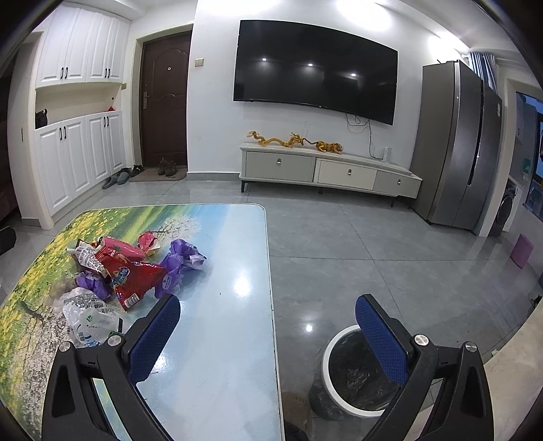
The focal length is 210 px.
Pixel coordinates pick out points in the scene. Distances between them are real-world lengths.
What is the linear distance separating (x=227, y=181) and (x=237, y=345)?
79.69 inches

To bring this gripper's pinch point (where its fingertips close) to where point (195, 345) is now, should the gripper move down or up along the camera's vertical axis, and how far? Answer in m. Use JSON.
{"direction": "down", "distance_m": 0.089}

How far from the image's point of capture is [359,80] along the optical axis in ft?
4.61

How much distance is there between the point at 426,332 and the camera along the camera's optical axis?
26.50 inches

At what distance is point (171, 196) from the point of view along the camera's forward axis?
1707 millimetres

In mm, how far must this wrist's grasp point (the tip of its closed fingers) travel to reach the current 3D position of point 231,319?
139

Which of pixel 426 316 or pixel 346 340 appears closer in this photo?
pixel 346 340

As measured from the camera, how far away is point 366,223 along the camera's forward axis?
1.51m

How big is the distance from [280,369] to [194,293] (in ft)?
1.62

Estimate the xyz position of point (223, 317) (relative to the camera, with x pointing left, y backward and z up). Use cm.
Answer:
(5.6, -24.5, -10.1)

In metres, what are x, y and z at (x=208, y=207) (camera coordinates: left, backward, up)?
(0.146, -0.495, 0.073)

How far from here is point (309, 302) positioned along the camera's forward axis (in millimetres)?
846

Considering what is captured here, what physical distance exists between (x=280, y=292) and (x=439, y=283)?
1022mm

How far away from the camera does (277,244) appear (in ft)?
3.90

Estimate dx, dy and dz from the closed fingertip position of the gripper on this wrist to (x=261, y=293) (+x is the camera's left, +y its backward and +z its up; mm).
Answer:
(11, -154, -42)

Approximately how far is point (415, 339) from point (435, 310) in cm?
113.1

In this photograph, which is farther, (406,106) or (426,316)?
(406,106)

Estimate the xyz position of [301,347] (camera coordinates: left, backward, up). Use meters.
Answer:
(-0.117, -0.659, -0.394)

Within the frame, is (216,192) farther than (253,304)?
Yes

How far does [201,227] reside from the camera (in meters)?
0.42

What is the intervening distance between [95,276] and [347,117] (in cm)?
215.3

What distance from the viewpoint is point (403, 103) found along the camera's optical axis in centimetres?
151.7

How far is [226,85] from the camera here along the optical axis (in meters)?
1.54

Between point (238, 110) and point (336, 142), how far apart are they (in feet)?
3.25

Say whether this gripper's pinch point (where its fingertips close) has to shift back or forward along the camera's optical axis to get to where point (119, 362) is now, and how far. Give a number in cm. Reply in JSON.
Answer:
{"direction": "back", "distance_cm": 7.8}

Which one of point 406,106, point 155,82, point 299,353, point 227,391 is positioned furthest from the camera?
point 155,82

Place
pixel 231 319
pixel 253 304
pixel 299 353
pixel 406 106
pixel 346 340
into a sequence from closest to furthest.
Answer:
pixel 231 319 < pixel 253 304 < pixel 346 340 < pixel 299 353 < pixel 406 106
